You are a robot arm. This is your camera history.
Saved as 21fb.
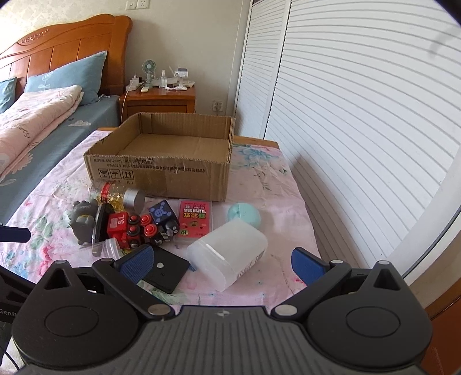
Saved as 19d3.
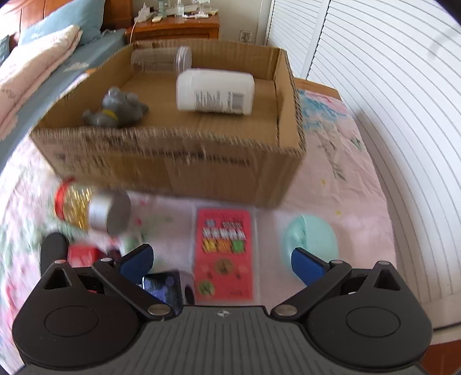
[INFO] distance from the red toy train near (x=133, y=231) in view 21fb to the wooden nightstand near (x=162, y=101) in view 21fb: 1.11 m
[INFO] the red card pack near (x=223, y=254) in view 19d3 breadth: 0.05 m
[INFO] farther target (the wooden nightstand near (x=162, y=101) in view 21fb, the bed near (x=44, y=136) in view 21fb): the wooden nightstand
